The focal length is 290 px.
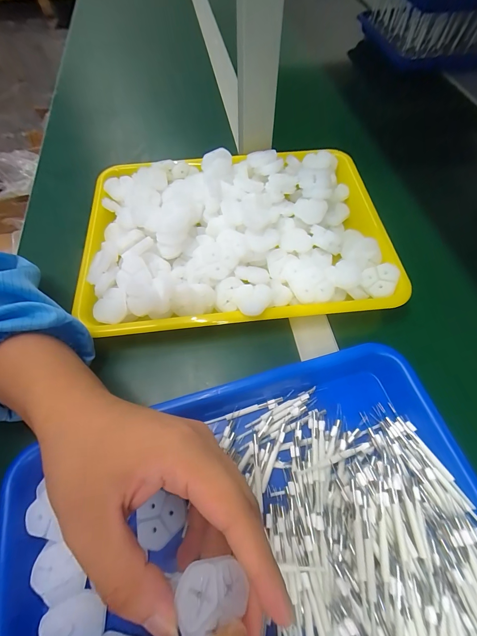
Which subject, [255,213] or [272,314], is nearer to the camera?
[272,314]

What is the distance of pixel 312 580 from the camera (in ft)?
0.598

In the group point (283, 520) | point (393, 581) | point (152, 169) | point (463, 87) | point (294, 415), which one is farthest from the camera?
point (463, 87)

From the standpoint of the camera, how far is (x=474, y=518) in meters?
0.196

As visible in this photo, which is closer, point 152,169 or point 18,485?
point 18,485

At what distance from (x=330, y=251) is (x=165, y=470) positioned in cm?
26.7

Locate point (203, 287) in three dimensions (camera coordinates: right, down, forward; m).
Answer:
(-0.034, -0.030, 0.281)

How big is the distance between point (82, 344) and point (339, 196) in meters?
0.341

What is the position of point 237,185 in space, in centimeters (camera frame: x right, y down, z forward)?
(-0.1, -15.1, 32.6)

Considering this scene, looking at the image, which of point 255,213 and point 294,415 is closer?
point 294,415

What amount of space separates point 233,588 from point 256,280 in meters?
0.222

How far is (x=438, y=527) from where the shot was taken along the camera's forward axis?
19.3cm

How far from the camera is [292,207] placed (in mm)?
339

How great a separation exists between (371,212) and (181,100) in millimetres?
501

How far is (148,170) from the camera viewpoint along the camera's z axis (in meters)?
0.358

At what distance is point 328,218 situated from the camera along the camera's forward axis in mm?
341

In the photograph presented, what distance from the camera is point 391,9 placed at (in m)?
0.573

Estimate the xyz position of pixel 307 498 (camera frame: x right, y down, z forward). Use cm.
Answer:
(5.0, 13.1, 20.7)

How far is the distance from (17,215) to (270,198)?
2.209ft

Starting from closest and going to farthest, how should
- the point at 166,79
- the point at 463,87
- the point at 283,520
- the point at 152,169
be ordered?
the point at 283,520
the point at 152,169
the point at 166,79
the point at 463,87

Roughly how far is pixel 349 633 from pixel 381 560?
4.2 centimetres

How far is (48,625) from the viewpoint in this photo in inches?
6.77

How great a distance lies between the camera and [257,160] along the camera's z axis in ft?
1.135
